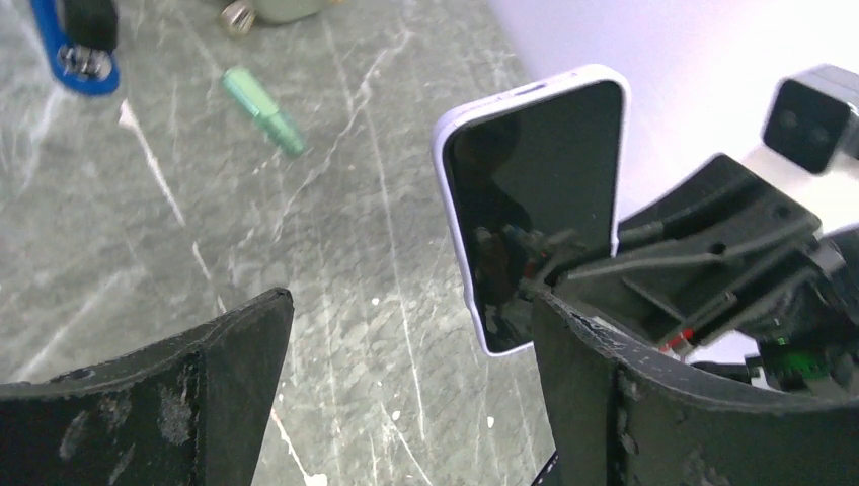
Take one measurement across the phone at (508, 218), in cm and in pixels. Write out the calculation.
Physical span ~ 7.2 cm
Edge pixels: (450, 232), (615, 194)
Span in the image = sqrt((615 - 450)**2 + (232 - 194)**2) = 169 px
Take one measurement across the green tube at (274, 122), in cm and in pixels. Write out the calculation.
Physical span ~ 8.7 cm
Edge pixels: (229, 70), (301, 153)
Span in the image = sqrt((301 - 229)**2 + (153 - 70)**2) = 110 px
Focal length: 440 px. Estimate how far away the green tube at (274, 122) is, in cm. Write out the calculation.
Depth = focal length * physical span / span in the image = 440 * 8.7 / 110 = 34.8 cm
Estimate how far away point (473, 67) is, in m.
0.634
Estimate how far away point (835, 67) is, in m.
0.220
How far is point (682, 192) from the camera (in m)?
0.238
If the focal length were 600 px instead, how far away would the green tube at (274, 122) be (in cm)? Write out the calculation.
Depth = focal length * physical span / span in the image = 600 * 8.7 / 110 = 47.5 cm
